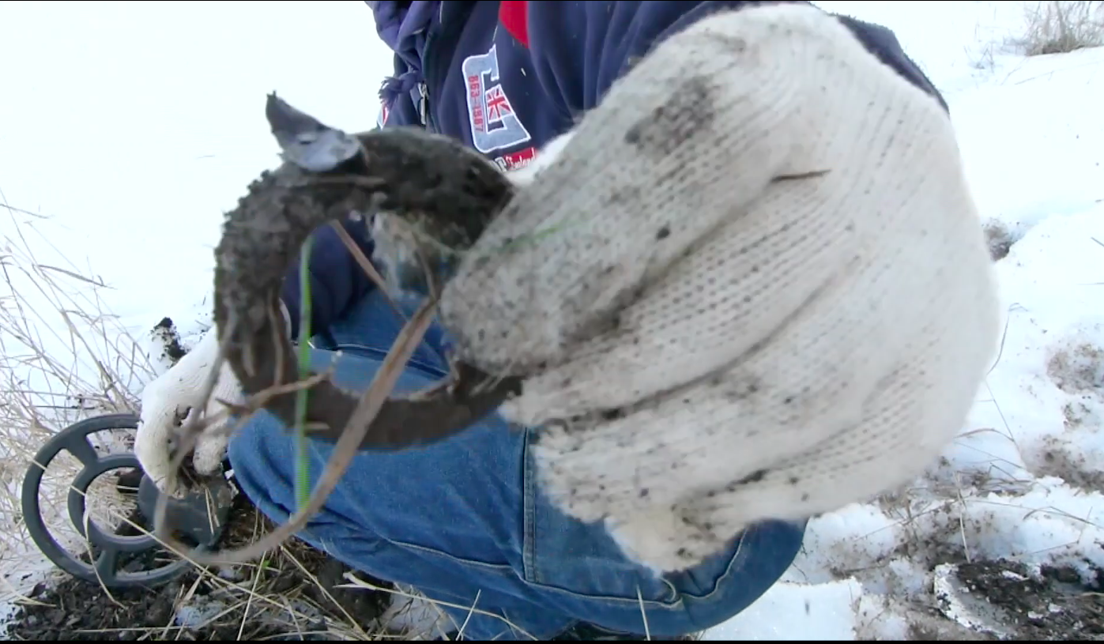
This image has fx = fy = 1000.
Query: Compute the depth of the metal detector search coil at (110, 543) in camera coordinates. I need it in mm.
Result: Around 972 millimetres.
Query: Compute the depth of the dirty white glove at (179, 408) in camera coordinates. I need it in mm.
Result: Around 926 millimetres.
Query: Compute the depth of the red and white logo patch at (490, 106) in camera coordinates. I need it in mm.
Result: Around 901 millimetres.
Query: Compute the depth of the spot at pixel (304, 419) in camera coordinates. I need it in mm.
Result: Around 650 millimetres.
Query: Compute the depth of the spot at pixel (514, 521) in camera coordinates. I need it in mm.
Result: Around 836 millimetres.
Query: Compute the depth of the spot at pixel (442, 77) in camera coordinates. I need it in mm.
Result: Around 947 millimetres.
